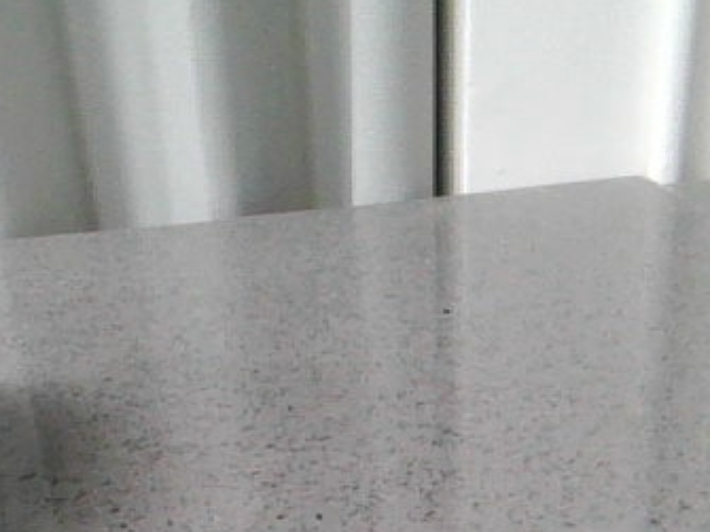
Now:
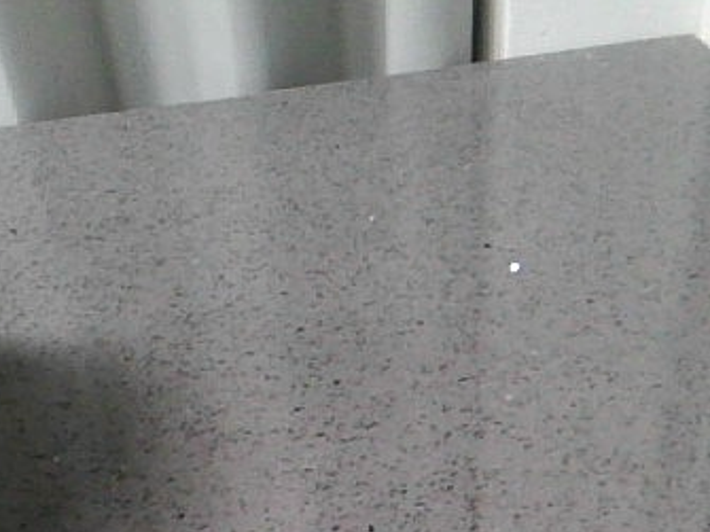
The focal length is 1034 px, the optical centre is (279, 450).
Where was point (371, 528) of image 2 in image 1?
[320, 516]
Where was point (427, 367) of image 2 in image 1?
[384, 395]
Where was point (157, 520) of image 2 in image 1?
[89, 514]
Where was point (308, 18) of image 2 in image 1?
[278, 153]
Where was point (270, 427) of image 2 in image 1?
[218, 441]
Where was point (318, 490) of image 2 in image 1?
[265, 488]
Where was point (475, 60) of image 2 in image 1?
[437, 195]
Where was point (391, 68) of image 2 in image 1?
[356, 202]
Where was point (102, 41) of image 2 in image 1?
[82, 171]
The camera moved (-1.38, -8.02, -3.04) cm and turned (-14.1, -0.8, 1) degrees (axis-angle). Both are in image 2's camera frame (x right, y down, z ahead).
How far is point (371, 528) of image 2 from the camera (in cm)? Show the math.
Same point in image 1: (320, 516)
Lens distortion: small
Without the rotation = (320, 516) rotated by (14.1, 0.8, -1) degrees = (334, 258)
Disparity in y = 258 - 528 = -270 px
Pixels from centre = 258 - 450 = -192 px
Depth = (focal length * move down - pixels from centre * move ahead) / disparity = (1034 * (-8.02) - (-192) * (-3.04)) / (-270) = (-8292.68 - 583.68) / (-270) = -8876.36 / (-270) = 32.9 cm
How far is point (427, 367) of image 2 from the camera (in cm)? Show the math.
Same point in image 1: (384, 395)
Lens distortion: small
Without the rotation = (384, 395) rotated by (14.1, 0.8, -1) degrees = (400, 129)
Disparity in y = 129 - 367 = -238 px
Pixels from centre = 129 - 450 = -321 px
Depth = (focal length * move down - pixels from centre * move ahead) / disparity = (1034 * (-8.02) - (-321) * (-3.04)) / (-238) = (-8292.68 - 975.84) / (-238) = -9268.52 / (-238) = 38.9 cm
